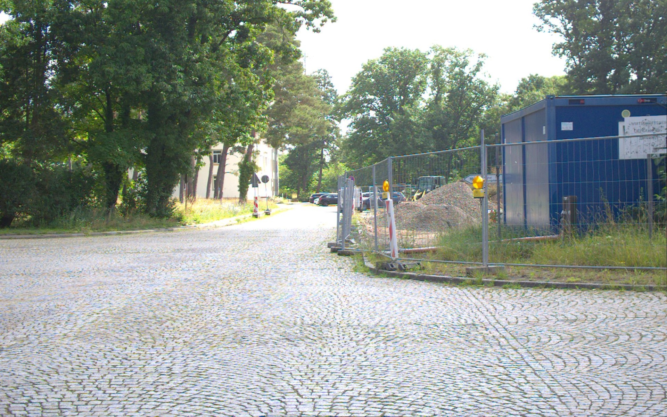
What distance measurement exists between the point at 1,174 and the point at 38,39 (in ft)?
32.5

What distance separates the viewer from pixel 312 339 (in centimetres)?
1193

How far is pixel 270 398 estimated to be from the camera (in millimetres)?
8624

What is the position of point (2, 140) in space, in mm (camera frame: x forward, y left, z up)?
(51875, 14337, 2740)

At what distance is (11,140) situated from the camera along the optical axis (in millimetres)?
54107

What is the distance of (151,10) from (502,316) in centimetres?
4568

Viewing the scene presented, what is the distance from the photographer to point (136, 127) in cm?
5395

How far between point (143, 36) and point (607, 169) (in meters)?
32.2

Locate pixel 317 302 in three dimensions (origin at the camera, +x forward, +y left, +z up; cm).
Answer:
(1553, 18, -127)

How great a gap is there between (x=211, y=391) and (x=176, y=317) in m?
4.98

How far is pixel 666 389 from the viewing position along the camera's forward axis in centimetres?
902

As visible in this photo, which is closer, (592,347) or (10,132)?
(592,347)

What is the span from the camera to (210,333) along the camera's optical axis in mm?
12314

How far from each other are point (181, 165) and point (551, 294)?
41.5 metres

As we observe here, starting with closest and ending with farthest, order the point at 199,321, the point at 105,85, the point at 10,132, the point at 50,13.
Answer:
the point at 199,321 → the point at 50,13 → the point at 10,132 → the point at 105,85

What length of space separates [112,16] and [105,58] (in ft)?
21.9

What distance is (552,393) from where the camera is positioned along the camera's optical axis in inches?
350

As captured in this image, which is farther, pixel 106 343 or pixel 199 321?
pixel 199 321

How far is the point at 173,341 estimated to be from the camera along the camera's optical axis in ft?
38.7

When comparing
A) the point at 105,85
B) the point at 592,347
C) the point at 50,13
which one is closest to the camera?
the point at 592,347

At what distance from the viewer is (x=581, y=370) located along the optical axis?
32.7ft

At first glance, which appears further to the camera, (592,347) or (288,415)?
(592,347)

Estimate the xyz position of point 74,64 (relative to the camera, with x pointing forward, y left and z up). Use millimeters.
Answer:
(52888, 11401, 6163)
